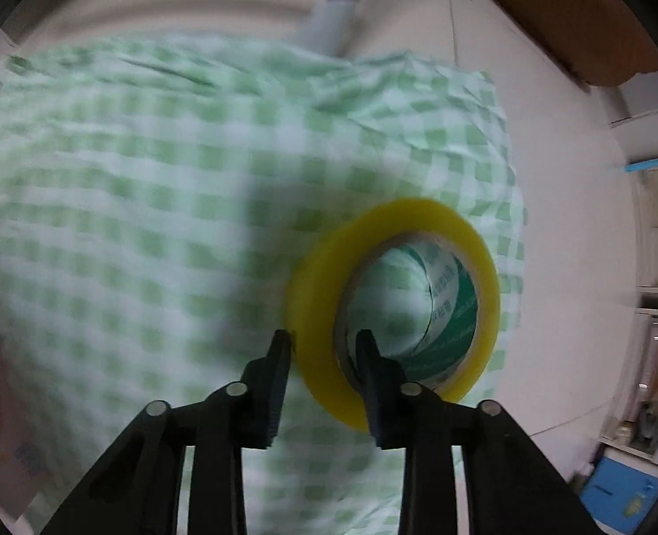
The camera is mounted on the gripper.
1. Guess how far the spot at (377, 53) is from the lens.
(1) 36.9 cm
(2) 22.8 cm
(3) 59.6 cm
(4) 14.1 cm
4
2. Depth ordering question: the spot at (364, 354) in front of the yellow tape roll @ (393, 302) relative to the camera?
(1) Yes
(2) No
1
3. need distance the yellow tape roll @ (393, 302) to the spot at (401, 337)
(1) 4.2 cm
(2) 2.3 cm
2
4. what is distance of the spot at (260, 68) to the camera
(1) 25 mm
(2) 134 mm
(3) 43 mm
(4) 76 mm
2
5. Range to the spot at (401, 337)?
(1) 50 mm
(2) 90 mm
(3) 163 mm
3
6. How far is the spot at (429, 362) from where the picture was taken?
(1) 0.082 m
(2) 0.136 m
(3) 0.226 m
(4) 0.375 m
2
